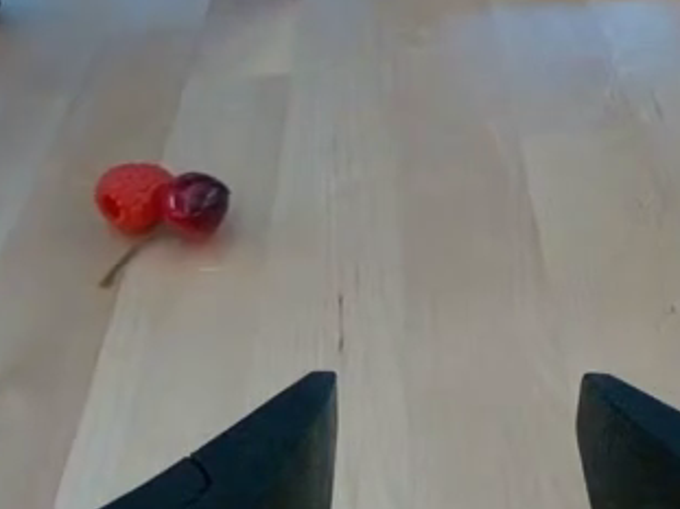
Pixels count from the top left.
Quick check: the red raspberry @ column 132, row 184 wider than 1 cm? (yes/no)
yes
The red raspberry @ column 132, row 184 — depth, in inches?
The red raspberry @ column 132, row 184 sits about 9.5 in away.
